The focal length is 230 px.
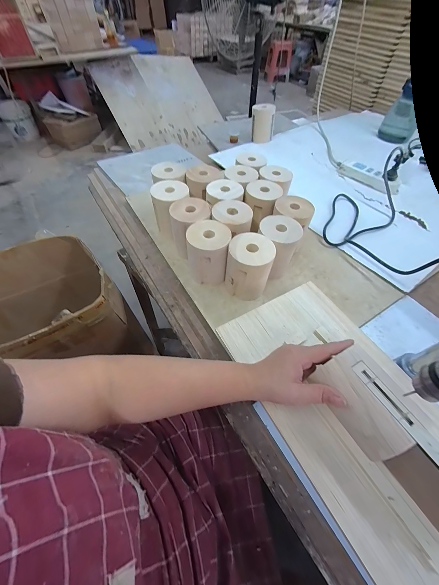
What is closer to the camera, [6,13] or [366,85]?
[366,85]

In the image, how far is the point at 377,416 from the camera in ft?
0.770

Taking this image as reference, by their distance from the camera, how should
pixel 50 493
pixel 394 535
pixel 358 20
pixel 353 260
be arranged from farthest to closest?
pixel 358 20, pixel 353 260, pixel 394 535, pixel 50 493

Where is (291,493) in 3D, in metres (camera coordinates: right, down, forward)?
(0.093, 0.260, 0.298)

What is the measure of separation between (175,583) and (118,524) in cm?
12.1

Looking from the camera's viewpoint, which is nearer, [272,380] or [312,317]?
[272,380]

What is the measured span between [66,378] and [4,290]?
55.3cm

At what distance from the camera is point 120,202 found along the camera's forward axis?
25.02 inches

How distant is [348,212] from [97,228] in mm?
1551

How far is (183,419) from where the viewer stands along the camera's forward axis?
1.288ft

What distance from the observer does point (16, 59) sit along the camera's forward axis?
1.647 meters

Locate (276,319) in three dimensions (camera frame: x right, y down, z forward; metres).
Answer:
(0.097, 0.047, 0.393)

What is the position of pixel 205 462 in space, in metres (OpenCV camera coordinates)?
(-0.022, 0.270, 0.366)

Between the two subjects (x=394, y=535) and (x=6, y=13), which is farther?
(x=6, y=13)

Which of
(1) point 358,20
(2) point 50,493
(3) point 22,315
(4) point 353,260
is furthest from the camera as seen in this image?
(1) point 358,20

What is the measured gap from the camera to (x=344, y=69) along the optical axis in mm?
1084

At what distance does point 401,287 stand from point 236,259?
36.5 centimetres

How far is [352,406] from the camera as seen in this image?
9.80 inches

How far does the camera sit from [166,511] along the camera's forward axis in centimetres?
26.7

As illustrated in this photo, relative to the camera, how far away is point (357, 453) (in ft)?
0.896

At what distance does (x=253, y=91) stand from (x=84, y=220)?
1316 millimetres

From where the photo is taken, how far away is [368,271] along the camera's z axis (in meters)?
0.508

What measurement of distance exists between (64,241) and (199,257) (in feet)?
1.317
